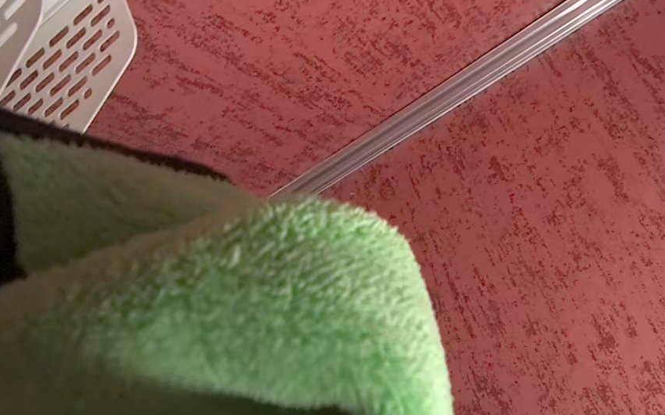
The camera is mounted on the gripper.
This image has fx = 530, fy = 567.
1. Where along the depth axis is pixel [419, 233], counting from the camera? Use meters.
It's roughly 0.864 meters from the lens.
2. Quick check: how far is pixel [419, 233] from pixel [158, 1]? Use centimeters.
My estimate is 51.8 centimeters.
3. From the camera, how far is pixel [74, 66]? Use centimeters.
47.1 centimeters, roughly.
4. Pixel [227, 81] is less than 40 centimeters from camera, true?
No
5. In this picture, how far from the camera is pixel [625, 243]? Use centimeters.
Looks like 71.0 centimeters.
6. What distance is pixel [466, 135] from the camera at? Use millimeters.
847 millimeters, roughly.
